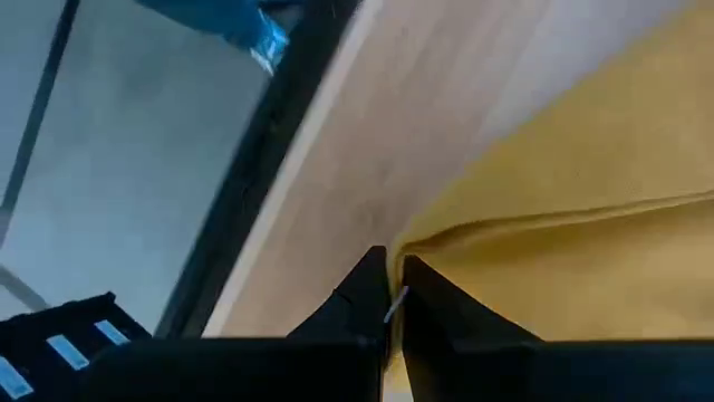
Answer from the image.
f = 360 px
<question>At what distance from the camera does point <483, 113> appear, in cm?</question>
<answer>10.3 centimetres.</answer>
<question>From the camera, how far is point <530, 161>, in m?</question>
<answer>0.100 metres.</answer>
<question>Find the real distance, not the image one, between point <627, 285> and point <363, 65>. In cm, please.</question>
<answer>9.8 centimetres.</answer>
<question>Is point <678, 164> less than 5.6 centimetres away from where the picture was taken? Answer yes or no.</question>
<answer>No.</answer>
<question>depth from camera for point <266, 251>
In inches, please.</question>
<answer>5.1 inches.</answer>
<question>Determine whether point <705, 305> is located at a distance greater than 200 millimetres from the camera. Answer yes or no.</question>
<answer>No.</answer>
